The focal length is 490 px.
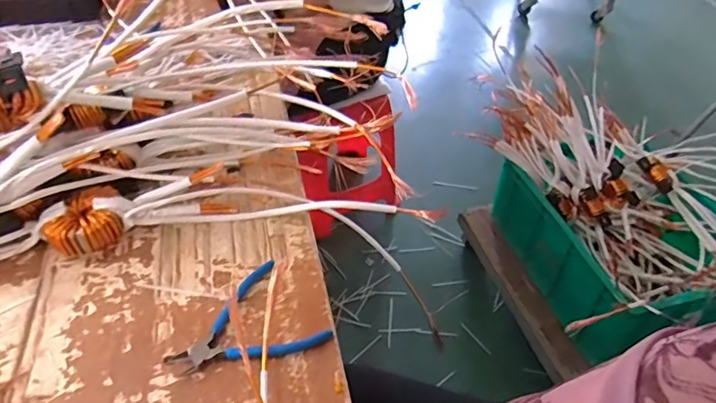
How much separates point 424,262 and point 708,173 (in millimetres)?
772

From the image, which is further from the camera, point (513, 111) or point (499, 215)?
point (499, 215)

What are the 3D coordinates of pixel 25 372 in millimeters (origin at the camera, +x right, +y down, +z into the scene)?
(-320, 165, 475)

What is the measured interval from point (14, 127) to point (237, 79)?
36.9 cm

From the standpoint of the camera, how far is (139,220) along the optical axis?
23.22 inches

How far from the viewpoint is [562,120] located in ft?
3.818

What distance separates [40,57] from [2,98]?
1.516ft

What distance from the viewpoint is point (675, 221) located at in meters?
1.220

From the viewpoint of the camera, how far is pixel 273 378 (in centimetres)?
47.1

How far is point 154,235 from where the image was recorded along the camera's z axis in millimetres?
602

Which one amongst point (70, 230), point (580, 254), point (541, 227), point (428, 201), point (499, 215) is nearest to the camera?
point (70, 230)

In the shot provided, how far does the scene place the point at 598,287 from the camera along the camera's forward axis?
1.031 metres

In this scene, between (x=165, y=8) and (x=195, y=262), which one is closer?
(x=195, y=262)

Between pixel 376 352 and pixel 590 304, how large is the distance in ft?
1.746

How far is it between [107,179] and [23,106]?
0.117 meters

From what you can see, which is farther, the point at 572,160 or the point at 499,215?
the point at 499,215

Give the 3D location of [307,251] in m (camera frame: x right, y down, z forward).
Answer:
(-0.059, 0.059, 0.584)

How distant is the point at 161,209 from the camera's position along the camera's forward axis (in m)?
0.603

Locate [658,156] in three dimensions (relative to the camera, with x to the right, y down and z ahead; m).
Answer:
(0.763, -0.115, 1.253)

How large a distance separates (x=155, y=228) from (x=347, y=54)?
39.4 cm

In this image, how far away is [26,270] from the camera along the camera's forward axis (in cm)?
56.3

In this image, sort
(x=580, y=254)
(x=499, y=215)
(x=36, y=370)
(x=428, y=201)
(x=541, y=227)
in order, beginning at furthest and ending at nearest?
(x=428, y=201) > (x=499, y=215) > (x=541, y=227) > (x=580, y=254) > (x=36, y=370)

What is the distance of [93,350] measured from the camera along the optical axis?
49.3 centimetres
